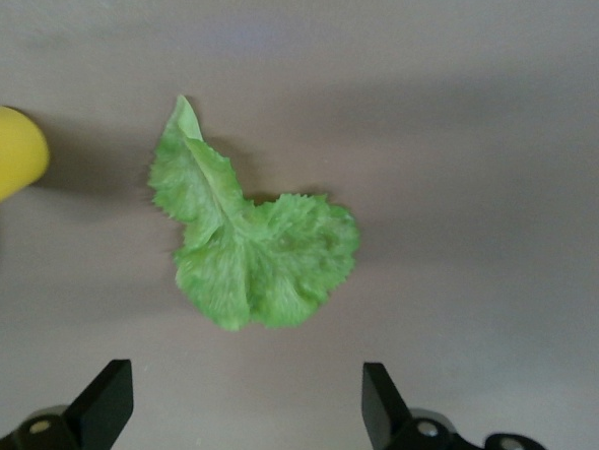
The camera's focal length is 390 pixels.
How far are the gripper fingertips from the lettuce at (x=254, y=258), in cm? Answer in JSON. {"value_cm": 10.8}
